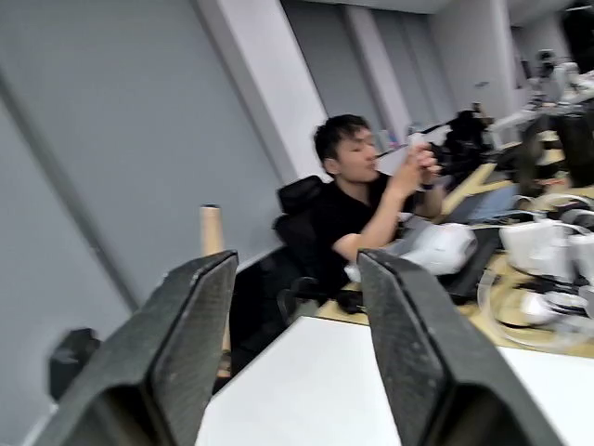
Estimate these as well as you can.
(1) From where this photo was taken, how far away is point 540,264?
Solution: 45 cm.
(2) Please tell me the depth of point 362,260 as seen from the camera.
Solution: 10 cm.
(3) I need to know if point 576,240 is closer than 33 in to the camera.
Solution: Yes.
